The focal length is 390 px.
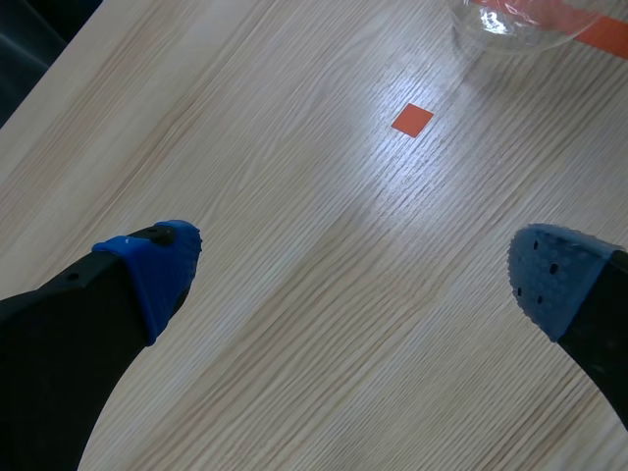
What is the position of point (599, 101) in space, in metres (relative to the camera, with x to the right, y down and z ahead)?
(0.158, -0.079, 0.214)

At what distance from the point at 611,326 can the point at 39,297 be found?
0.348ft

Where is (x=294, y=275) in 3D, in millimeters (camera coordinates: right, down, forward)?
(-15, 21, 254)

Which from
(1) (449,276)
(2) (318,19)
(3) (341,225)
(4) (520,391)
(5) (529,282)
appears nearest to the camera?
(5) (529,282)

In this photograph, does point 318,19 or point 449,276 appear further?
point 318,19

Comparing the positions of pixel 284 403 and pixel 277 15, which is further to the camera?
pixel 277 15

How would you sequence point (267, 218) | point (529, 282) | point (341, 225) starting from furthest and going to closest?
point (267, 218), point (341, 225), point (529, 282)

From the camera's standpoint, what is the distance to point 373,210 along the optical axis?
24.6cm

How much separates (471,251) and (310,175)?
0.117 meters

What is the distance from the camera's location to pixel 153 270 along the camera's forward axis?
91 mm

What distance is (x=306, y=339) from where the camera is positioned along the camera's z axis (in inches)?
9.47

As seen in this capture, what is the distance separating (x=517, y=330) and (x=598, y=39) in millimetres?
176

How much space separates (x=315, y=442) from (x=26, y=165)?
0.397m

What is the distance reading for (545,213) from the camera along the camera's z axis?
0.210 m

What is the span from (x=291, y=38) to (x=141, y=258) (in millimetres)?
279

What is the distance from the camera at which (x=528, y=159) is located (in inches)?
8.66

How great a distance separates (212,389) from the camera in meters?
0.254

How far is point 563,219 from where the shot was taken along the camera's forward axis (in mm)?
206

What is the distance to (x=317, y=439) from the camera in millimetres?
223

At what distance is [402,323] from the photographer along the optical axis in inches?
8.75

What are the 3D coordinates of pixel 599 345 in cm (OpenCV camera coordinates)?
(5.9, 2.2, 8.0)

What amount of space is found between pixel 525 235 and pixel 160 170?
297mm

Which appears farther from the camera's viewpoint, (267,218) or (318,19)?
(318,19)
